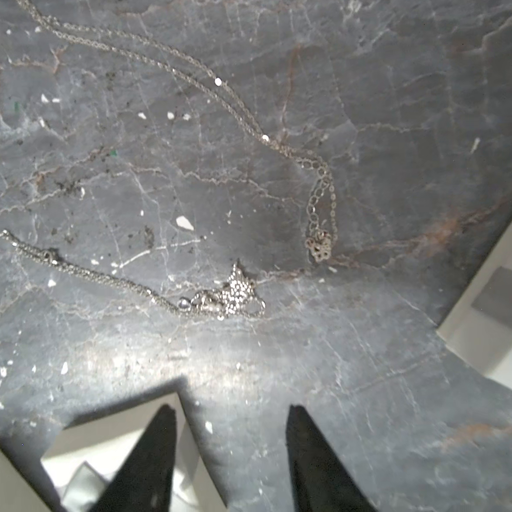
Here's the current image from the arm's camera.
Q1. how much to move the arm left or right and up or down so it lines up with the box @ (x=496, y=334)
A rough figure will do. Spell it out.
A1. right: ten centimetres, up: one centimetre

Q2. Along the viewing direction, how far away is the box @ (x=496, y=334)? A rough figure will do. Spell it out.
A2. twelve centimetres

